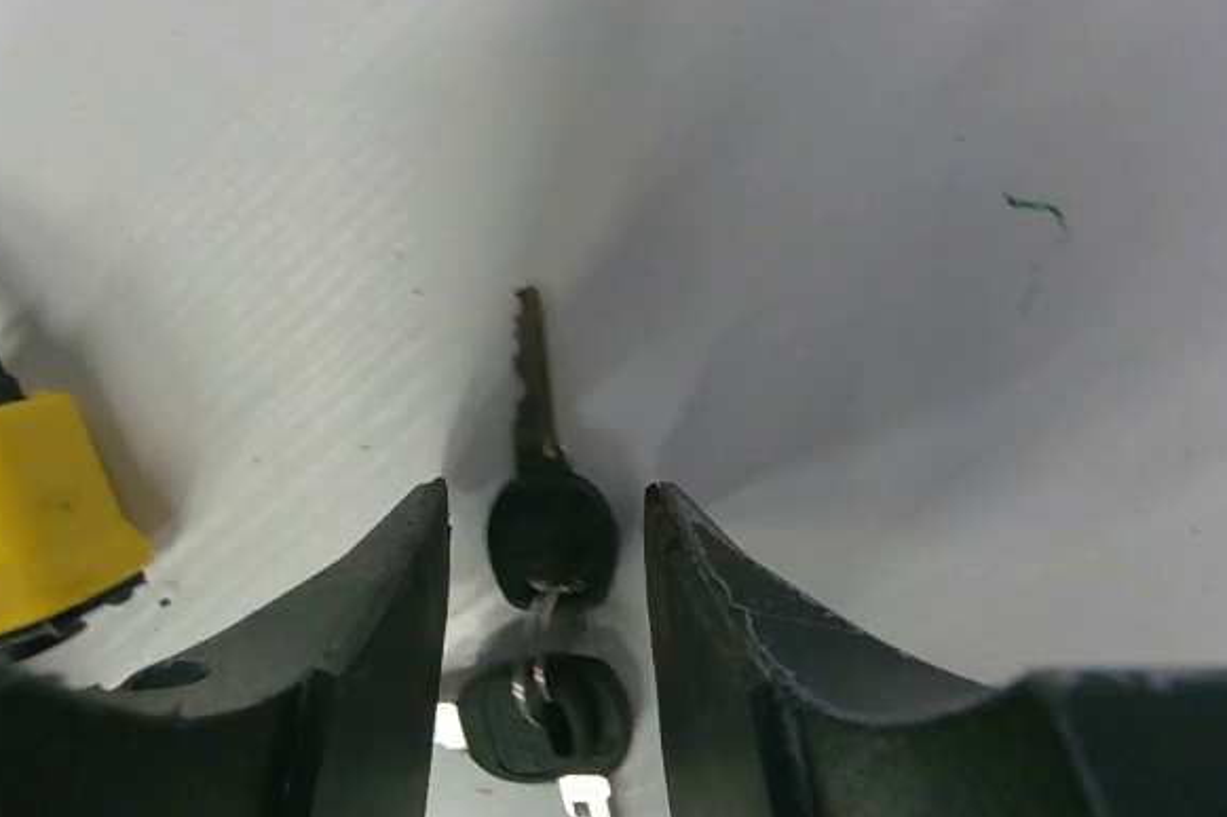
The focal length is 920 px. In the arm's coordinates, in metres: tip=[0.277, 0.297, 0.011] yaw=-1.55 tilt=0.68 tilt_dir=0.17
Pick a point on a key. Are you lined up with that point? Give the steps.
Key: at (550, 526)
Where the gripper would land if lowered straight down: (547, 495)
Gap right in the image ≈ 0.000 m
Gap up in the image ≈ -0.005 m
Image right, in the arm's axes = (cos(yaw), sin(yaw)) = (cos(-1.55), sin(-1.55)) = (0.021, -1.000)
Image up, in the arm's axes = (-sin(yaw), cos(yaw)) = (1.000, 0.021)
Move = gap right × image right + gap up × image up = 0.000 × (0.021, -1.000) + (-0.005) × (1.000, 0.021) = (-0.005, 0.000) m
Goal = tip + move = (0.277, 0.297) + (-0.005, 0.000) = (0.272, 0.297) m
Distance to move = √((-0.005)² + 0.000²) = 0.005 m
Lined up (within 0.02 m)? 0.005 < 0.02, so yes
